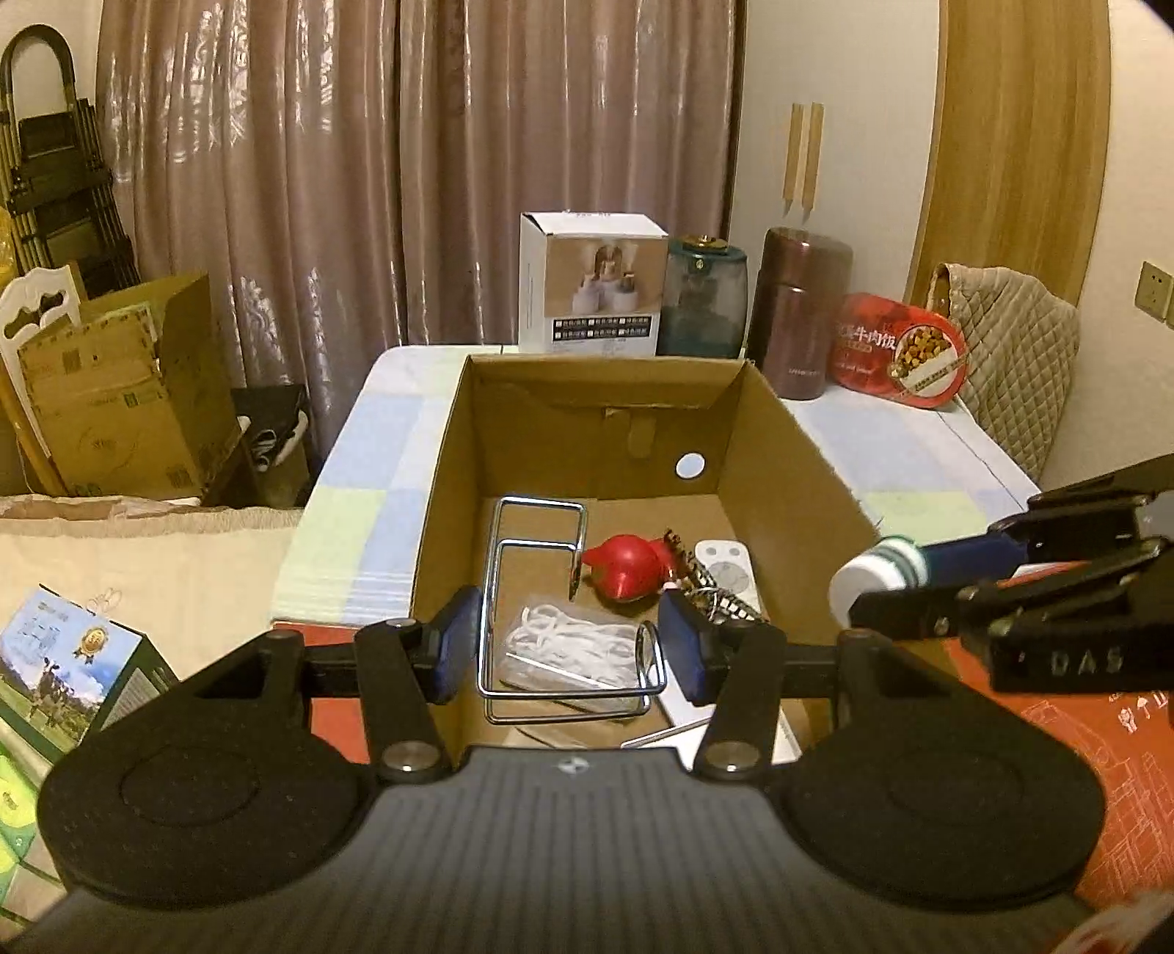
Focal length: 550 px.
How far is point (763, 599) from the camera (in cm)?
36.4
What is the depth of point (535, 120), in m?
1.226
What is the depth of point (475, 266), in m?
1.388
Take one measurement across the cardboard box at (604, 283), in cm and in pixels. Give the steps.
Physical span ~ 15.6 cm
Edge pixels: (519, 282), (662, 285)
Apparent span = sqrt((662 - 519)**2 + (285 - 282)**2) = 143 px
